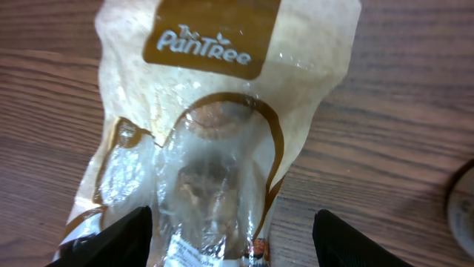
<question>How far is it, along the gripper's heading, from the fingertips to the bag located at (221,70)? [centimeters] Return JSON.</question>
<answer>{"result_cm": 5.7}</answer>
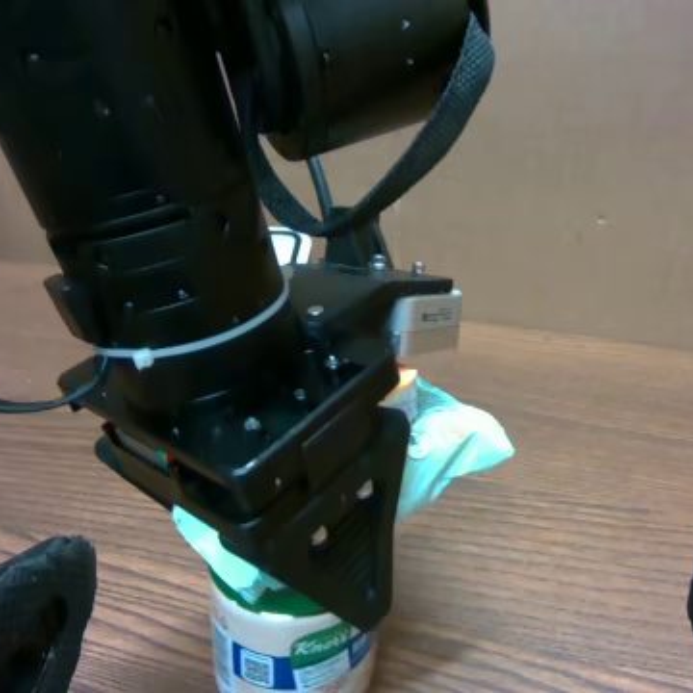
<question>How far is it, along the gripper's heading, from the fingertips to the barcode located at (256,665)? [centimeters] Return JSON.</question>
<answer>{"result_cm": 7.2}</answer>
